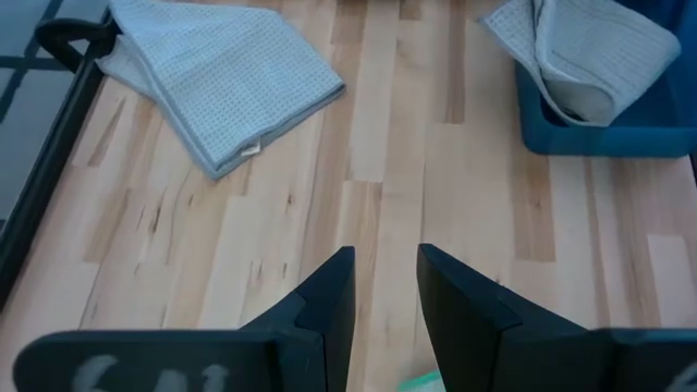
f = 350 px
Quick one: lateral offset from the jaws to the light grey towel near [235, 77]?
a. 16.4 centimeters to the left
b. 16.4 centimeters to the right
a
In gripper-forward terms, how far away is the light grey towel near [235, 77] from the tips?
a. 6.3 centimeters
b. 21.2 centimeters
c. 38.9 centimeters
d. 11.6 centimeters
c
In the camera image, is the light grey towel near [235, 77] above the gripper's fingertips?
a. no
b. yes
b
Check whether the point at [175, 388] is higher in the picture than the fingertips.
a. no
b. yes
a
